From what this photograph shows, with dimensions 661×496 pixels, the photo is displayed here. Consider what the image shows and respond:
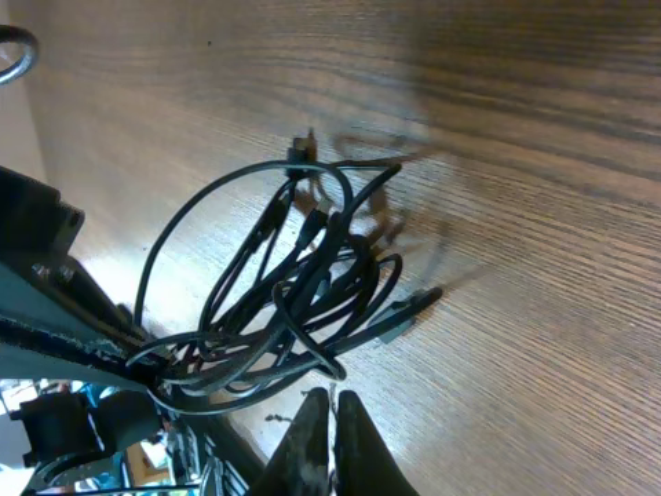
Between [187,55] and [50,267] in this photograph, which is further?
[187,55]

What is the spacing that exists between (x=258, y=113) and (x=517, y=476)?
23.6 centimetres

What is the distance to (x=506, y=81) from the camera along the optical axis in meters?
0.155

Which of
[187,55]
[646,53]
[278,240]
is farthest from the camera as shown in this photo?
[187,55]

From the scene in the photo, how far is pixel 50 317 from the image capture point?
16.7 centimetres

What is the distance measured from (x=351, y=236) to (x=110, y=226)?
480 millimetres

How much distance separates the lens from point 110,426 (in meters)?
0.472

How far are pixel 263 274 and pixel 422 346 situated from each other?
14.0cm

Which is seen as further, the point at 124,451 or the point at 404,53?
the point at 124,451

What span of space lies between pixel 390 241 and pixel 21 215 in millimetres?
166

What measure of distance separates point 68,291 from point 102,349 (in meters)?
0.042

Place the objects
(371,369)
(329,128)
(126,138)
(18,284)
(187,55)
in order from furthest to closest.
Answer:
(126,138)
(187,55)
(371,369)
(329,128)
(18,284)

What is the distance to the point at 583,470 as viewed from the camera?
169 millimetres

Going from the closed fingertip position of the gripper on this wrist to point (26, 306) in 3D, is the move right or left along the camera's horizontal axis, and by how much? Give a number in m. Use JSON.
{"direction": "left", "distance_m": 0.113}

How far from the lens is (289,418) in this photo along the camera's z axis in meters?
0.345

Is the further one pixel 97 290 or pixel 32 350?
pixel 97 290

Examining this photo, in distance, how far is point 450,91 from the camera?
17.3cm

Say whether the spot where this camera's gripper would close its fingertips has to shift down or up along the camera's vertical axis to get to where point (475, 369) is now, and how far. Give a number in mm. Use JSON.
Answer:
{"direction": "down", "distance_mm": 19}

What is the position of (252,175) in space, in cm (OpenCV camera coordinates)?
(-5.2, -4.8, 29.8)

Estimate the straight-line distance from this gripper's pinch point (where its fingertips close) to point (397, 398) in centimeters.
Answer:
15.8

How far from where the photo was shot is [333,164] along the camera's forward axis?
0.233m

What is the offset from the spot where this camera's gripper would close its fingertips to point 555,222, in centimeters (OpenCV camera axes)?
(7.8, -4.3, 6.0)

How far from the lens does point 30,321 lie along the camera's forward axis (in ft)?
0.545

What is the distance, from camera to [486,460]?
0.205 m

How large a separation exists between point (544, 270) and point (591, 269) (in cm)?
1.6

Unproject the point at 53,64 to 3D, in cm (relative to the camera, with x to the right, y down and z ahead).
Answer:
(-38.9, -25.8, 62.7)

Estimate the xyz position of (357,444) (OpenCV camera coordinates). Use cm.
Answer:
(0.4, 3.0, 6.8)
